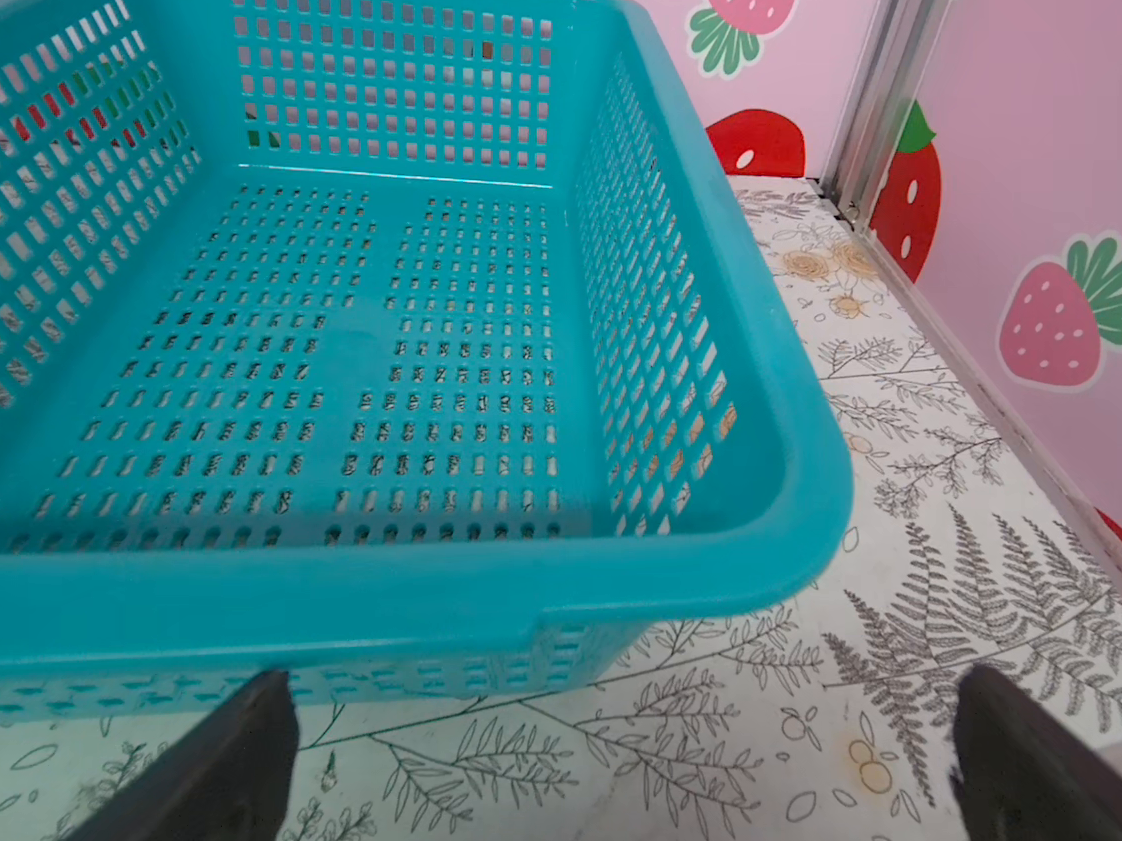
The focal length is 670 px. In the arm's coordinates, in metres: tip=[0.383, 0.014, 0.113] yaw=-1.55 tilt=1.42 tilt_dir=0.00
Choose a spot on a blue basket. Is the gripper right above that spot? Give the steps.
Blue basket: pixel (198, 636)
Spot straight below the gripper: below the picture
Gap right in the picture: about -0.058 m
Gap up in the picture: about 0.005 m
Picture right, in the arm's axes = (cos(yaw), sin(yaw)) = (cos(-1.55), sin(-1.55)) = (0.021, -1.000)
Picture up, in the arm's axes = (-sin(yaw), cos(yaw)) = (1.000, 0.021)
Move = gap right * picture right + gap up * picture up = -0.058 * (0.021, -1.000) + 0.005 * (1.000, 0.021) = (0.004, 0.058) m
Target = tip + move = (0.383, 0.014) + (0.004, 0.058) = (0.387, 0.072) m
Length of the move = sqrt(0.004^2 + 0.058^2) = 0.058 m
Lined up (within 0.02 m)? 0.058 >= 0.02, so no
